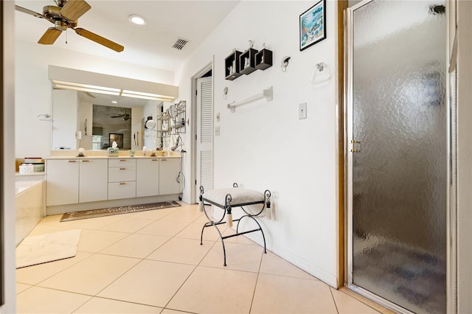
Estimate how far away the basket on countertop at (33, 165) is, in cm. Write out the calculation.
Edges: (18, 166), (44, 165)
Real size ≈ 36.3 cm
Size in the image = √((44 − 18)² + (166 − 165)²) = 26 px
Focal length ≈ 220 px
Distance from the camera = focal length × real size ÷ size in the image = 220 × 36.3 ÷ 26 = 307.2 cm
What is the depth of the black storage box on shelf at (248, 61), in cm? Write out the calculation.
Edges: (249, 48), (247, 74)
Real size ≈ 25.5 cm
Size in the image = √((249 − 247)² + (74 − 48)²) = 26 px
Distance from the camera = focal length × real size ÷ size in the image = 220 × 25.5 ÷ 26 = 215.8 cm
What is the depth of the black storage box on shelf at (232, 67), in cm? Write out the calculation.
Edges: (233, 51), (232, 80)
Real size ≈ 31.8 cm
Size in the image = √((233 − 232)² + (80 − 51)²) = 29 px
Distance from the camera = focal length × real size ÷ size in the image = 220 × 31.8 ÷ 29 = 241.2 cm
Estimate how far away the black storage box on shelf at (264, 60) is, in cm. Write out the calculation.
Edges: (263, 48), (263, 70)
Real size ≈ 18.8 cm
Size in the image = 70 − 48 = 22 px
Distance from the camera = focal length × real size ÷ size in the image = 220 × 18.8 ÷ 22 = 188.0 cm
